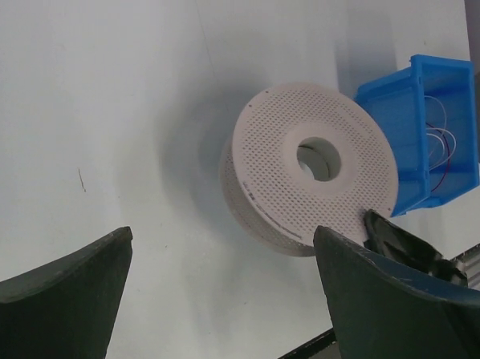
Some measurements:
Input: To move the blue rectangular plastic bin at (416,136) to the centre of the picture, should it be slid left or right?
Output: left
Input: Which way should the camera pan to push the blue rectangular plastic bin at (416,136) further from the centre of the view, right or left?
Output: left
